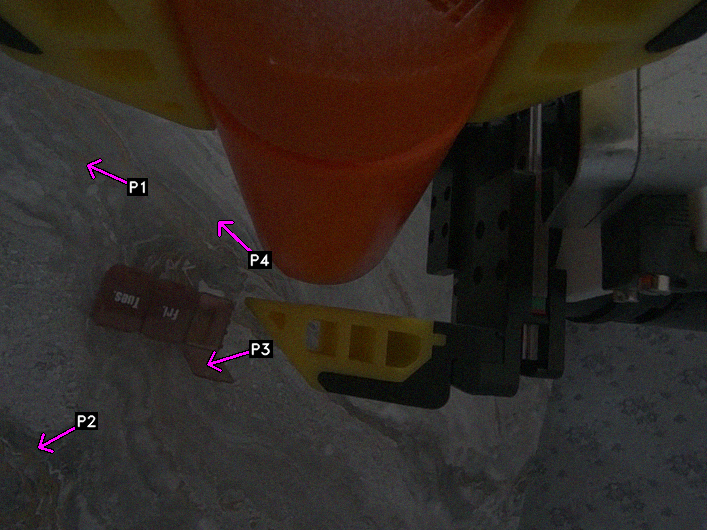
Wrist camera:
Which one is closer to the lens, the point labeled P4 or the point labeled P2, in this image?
The point labeled P2
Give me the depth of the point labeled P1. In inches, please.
10.9 inches
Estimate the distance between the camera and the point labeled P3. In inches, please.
11.4 inches
